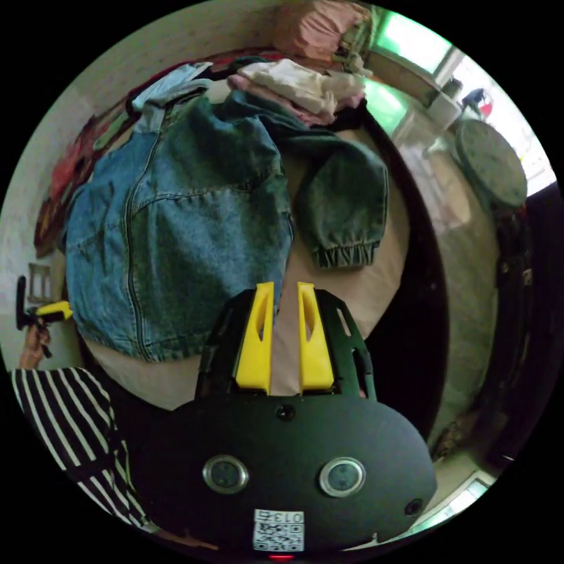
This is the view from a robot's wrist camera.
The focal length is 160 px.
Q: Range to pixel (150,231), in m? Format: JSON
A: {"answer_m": 0.21}
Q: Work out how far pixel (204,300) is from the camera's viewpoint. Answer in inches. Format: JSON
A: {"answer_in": 9}
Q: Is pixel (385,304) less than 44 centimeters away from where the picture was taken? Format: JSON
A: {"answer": true}
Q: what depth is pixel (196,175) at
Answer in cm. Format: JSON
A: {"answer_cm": 24}
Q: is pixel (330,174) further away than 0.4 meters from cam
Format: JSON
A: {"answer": false}
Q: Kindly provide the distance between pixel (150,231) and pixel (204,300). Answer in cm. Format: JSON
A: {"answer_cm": 15}
